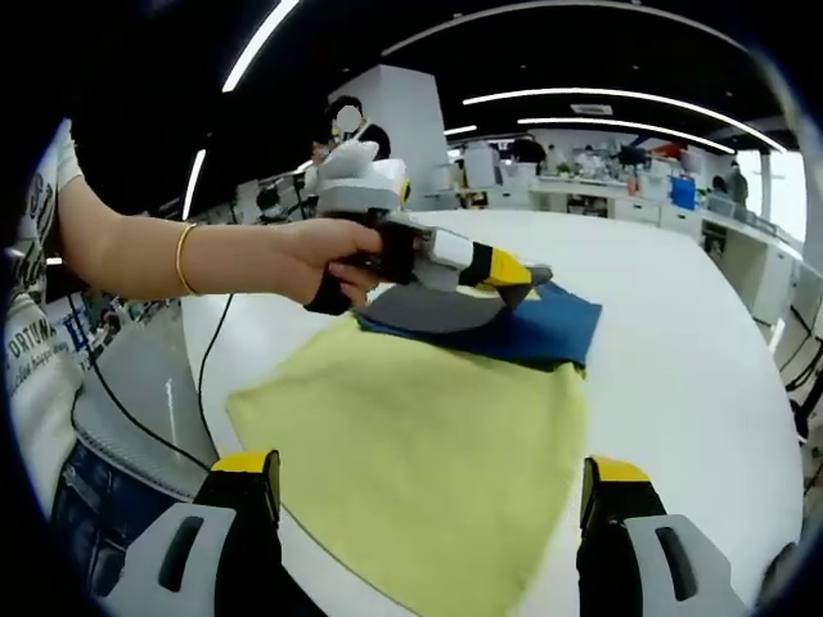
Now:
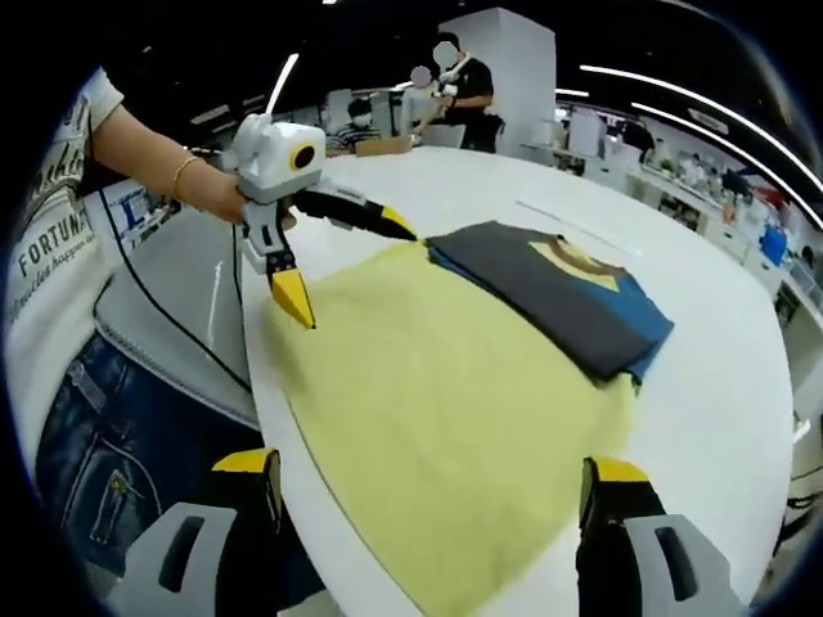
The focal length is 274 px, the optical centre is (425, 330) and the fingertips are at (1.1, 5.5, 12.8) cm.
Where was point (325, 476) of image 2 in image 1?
[320, 540]
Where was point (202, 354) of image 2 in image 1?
[172, 454]
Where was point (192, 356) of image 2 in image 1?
[163, 458]
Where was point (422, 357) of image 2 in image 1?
[377, 415]
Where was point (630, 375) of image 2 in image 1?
[571, 363]
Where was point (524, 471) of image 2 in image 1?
[497, 481]
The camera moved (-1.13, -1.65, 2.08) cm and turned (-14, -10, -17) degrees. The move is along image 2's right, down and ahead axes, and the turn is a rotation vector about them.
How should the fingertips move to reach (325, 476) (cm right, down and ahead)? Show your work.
Same point in image 1: (320, 540)
Lens distortion: too large to triangulate
Estimated depth ≈ 16.0 cm
Right of the camera ≈ -6.9 cm
Down from the camera ≈ 10.0 cm
From the fingertips = (right, down, depth) - fingertips = (-6.9, 10.0, 16.0) - (1.1, 5.5, 12.8) = (-8.0, 4.5, 3.2) cm
Is that point where the fingertips would close? no
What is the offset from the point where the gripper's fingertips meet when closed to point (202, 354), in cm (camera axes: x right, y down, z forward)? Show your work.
Same point in image 1: (172, 454)
Lens distortion: too large to triangulate
Estimated depth ≈ 19.0 cm
Right of the camera ≈ -20.7 cm
Down from the camera ≈ 2.2 cm
From the fingertips = (right, down, depth) - fingertips = (-20.7, 2.2, 19.0) - (1.1, 5.5, 12.8) = (-21.8, -3.3, 6.2) cm
Is that point where the fingertips would close? no
